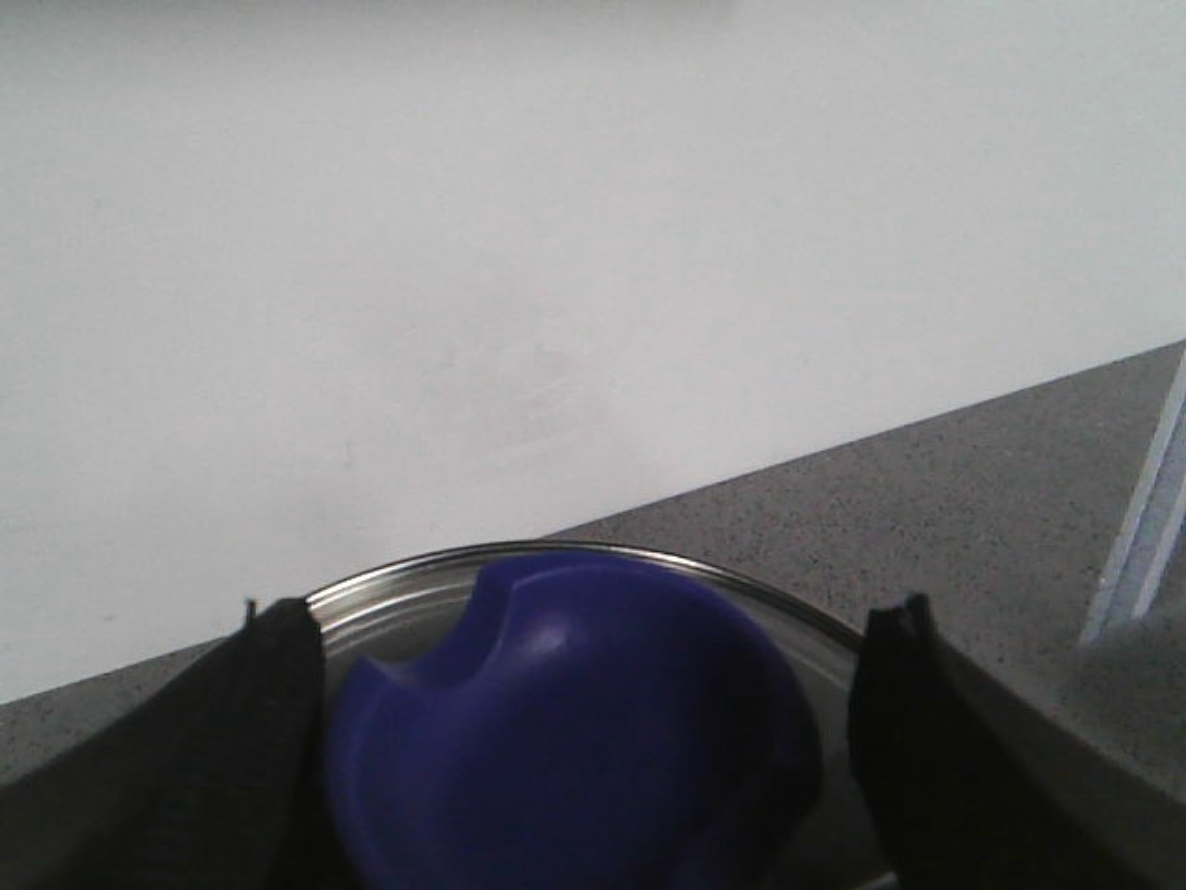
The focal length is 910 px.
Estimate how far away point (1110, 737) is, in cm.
36.0
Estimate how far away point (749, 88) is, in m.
0.395
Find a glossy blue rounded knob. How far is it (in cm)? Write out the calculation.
Location: (606, 731)
Edges: (332, 721), (812, 721)
Apparent size = 812 - 332 = 480 px
Real size ~ 6.1 cm
Depth = focal length * real size / apparent size = 910 * 6.1 / 480 = 11.6 cm
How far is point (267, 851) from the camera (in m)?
0.095
